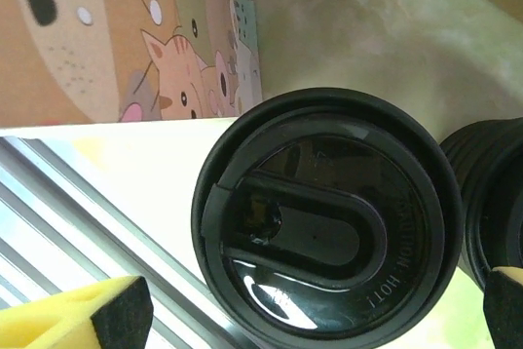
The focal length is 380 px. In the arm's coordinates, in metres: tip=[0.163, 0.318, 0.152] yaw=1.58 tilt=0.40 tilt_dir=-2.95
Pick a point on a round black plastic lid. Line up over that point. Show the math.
Round black plastic lid: at (325, 223)
Where the gripper would land: (322, 262)
Gap right in the picture ~ 0.001 m
Gap up in the picture ~ 0.011 m
Picture right, in the arm's axes = (cos(yaw), sin(yaw)) = (cos(1.58), sin(1.58)) = (-0.009, 1.000)
Picture up, in the arm's axes = (-sin(yaw), cos(yaw)) = (-1.000, -0.009)
Move = gap right * picture right + gap up * picture up = 0.001 * (-0.009, 1.000) + 0.011 * (-1.000, -0.009) = (-0.011, 0.001) m
Target = tip + move = (0.163, 0.318) + (-0.011, 0.001) = (0.152, 0.319) m
Length of the move = sqrt((-0.011)**2 + 0.001**2) = 0.011 m
Lined up before moving (within 0.02 m)? 0.011 < 0.02, so yes
